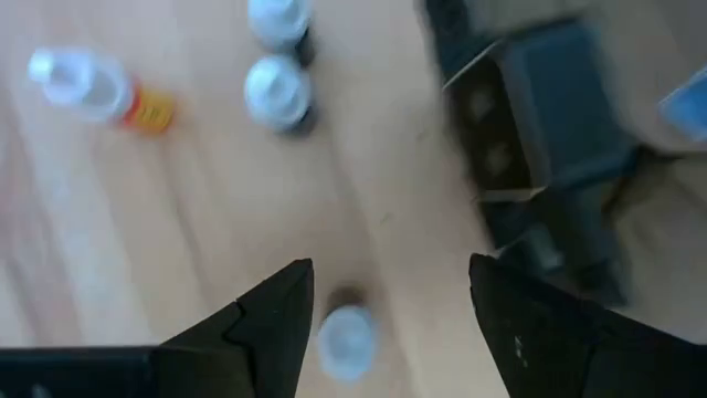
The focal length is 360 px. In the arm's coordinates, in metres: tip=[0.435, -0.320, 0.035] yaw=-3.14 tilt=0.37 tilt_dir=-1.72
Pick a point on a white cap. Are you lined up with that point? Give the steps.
White cap: pixel (348, 338)
Spot straight below the gripper: (378, 253)
Gap right in the picture ≈ -0.013 m
Gap up in the picture ≈ -0.019 m
Picture right, in the arm's axes = (cos(yaw), sin(yaw)) = (cos(-3.14), sin(-3.14)) = (-1.000, -0.002)
Picture up, in the arm's axes = (-sin(yaw), cos(yaw)) = (0.002, -1.000)
Move = gap right × picture right + gap up × picture up = -0.013 × (-1.000, -0.002) + (-0.019) × (0.002, -1.000) = (0.013, 0.019) m
Goal = tip + move = (0.435, -0.320) + (0.013, 0.019) = (0.448, -0.301) m
Distance to move = √(0.013² + 0.019²) = 0.023 m
Lined up (within 0.02 m)? 0.023 ≥ 0.02, so no
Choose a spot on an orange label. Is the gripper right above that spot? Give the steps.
Orange label: pixel (151, 111)
Spot straight below the gripper: (378, 253)
Gap right in the picture ≈ -0.080 m
Gap up in the picture ≈ 0.052 m
Picture right, in the arm's axes = (cos(yaw), sin(yaw)) = (cos(-3.14), sin(-3.14)) = (-1.000, -0.002)
Picture up, in the arm's axes = (-sin(yaw), cos(yaw)) = (0.002, -1.000)
Move = gap right × picture right + gap up × picture up = -0.080 × (-1.000, -0.002) + 0.052 × (0.002, -1.000) = (0.080, -0.052) m
Goal = tip + move = (0.435, -0.320) + (0.080, -0.052) = (0.515, -0.372) m
Distance to move = √(0.080² + (-0.052)²) = 0.095 m
Lined up (within 0.02 m)? 0.095 ≥ 0.02, so no
